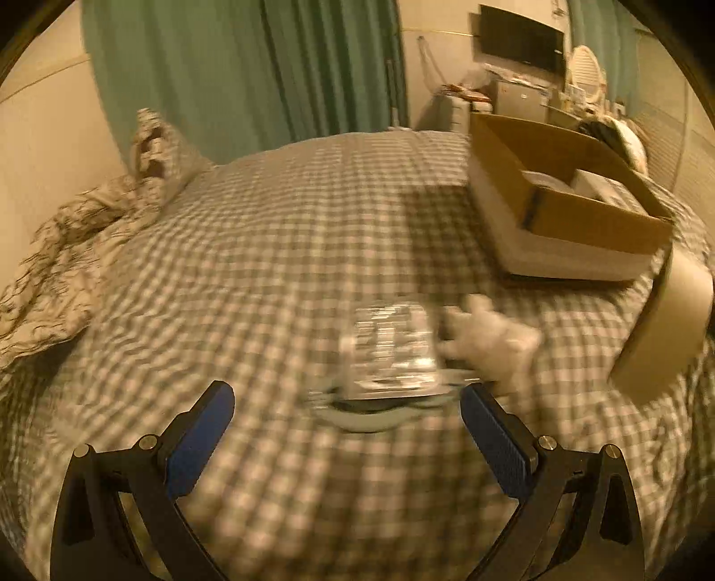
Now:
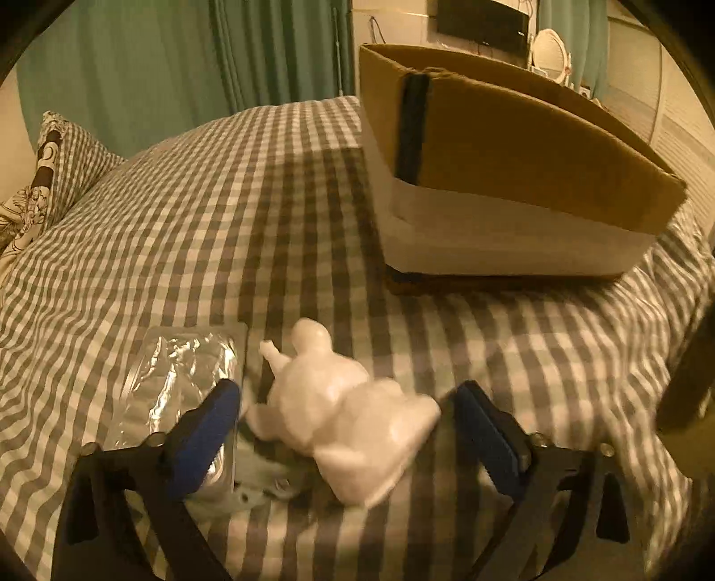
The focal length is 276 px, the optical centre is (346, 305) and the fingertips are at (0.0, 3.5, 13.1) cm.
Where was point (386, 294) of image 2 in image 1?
[500, 287]
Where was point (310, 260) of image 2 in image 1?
[453, 264]
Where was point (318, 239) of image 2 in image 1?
[455, 252]
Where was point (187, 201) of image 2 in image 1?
[340, 212]
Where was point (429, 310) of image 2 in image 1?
[523, 296]
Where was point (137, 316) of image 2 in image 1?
[329, 292]
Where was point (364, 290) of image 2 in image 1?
[488, 284]
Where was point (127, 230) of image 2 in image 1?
[286, 228]
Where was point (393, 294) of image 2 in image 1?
[504, 287]
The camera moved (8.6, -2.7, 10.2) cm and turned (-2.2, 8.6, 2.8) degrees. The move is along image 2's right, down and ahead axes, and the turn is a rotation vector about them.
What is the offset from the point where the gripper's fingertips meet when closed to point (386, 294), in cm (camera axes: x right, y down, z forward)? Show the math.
In image 1: (500, 287)
Lens distortion: too large to triangulate
Depth ≈ 14.5 cm
Right of the camera = (x - centre x) × depth / focal length = (386 - 346) × 14.5 / 276 = 2.1 cm
Down from the camera = (y - centre y) × depth / focal length = (294 - 305) × 14.5 / 276 = -0.6 cm
From the fingertips = (right, down, depth) - fingertips = (2.1, -0.6, 14.5) - (0.0, 3.5, 13.1) = (2.1, -4.1, 1.4) cm
Between the fingers? no
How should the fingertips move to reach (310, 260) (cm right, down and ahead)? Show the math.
In image 1: (453, 264)
Lens distortion: too large to triangulate
Depth ≈ 16.5 cm
Right of the camera = (x - centre x) × depth / focal length = (310 - 346) × 16.5 / 276 = -2.2 cm
Down from the camera = (y - centre y) × depth / focal length = (260 - 305) × 16.5 / 276 = -2.7 cm
From the fingertips = (right, down, depth) - fingertips = (-2.2, -2.7, 16.5) - (0.0, 3.5, 13.1) = (-2.2, -6.2, 3.4) cm
Between the fingers? no
